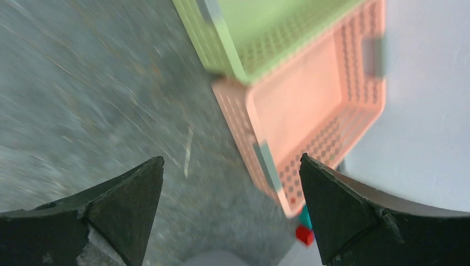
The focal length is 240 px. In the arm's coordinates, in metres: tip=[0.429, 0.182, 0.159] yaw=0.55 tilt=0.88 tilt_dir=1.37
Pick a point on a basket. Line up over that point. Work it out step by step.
Basket: pixel (308, 110)
Going straight down, the gripper lands at: (145, 119)
Error right in the picture: about 0.288 m
Error up in the picture: about -0.024 m, after correcting for the viewing angle (in raw pixels, the point is above the landing spot)
Picture right, in the arm's axes = (cos(yaw), sin(yaw)) = (cos(0.55), sin(0.55)) = (0.853, 0.523)
Picture up, in the arm's axes = (-sin(yaw), cos(yaw)) = (-0.523, 0.853)
Move = error right * picture right + error up * picture up = 0.288 * (0.853, 0.523) + (-0.024) * (-0.523, 0.853) = (0.258, 0.130) m
New position = tip + move = (0.429, 0.182) + (0.258, 0.130) = (0.687, 0.312) m
Length of the move = sqrt(0.258^2 + 0.130^2) = 0.289 m
Lined up already (within 0.02 m)? 0.289 >= 0.02, so no
